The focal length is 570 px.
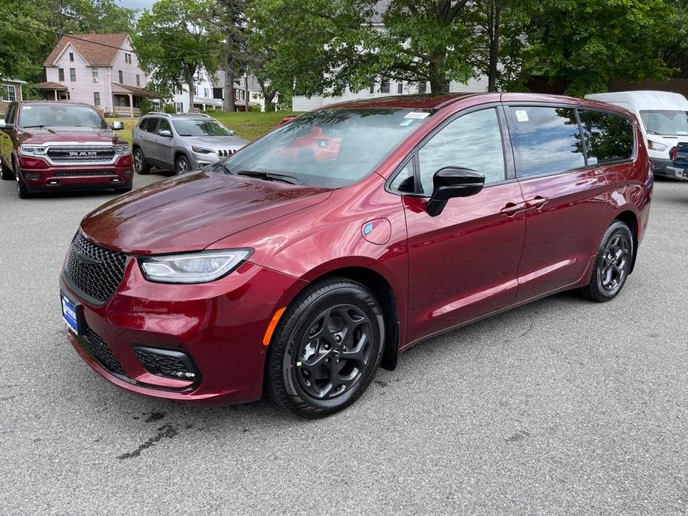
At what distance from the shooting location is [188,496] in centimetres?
239

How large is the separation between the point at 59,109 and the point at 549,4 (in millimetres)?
13999

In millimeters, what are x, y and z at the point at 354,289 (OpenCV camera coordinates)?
(53, 162, 2928)

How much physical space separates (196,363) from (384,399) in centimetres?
115

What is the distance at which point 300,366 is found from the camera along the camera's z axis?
2842 millimetres

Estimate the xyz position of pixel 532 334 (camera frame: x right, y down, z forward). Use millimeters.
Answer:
(1392, 562, 4219)

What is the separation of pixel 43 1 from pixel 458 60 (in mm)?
60662

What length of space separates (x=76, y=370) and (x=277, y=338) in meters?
1.57

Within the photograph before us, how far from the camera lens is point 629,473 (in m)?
2.58

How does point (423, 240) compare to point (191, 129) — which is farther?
point (191, 129)

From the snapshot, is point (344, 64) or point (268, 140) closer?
point (268, 140)

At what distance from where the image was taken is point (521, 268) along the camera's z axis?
3.89 m

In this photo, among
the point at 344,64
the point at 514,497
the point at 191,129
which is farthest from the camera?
the point at 344,64

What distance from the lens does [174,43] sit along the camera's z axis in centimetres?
5162

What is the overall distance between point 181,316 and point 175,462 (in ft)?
2.25

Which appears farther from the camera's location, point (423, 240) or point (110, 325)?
point (423, 240)

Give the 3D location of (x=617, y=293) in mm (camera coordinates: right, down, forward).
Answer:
(2432, 314, 5090)

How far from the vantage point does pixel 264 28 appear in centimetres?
1981

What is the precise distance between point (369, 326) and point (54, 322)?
2.57 m

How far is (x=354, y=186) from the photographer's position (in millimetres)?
3098

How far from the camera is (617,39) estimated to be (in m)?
20.1

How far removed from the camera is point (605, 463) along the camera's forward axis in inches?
104

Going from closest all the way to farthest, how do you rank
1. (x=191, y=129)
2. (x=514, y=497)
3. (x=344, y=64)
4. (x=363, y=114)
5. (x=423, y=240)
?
(x=514, y=497)
(x=423, y=240)
(x=363, y=114)
(x=191, y=129)
(x=344, y=64)
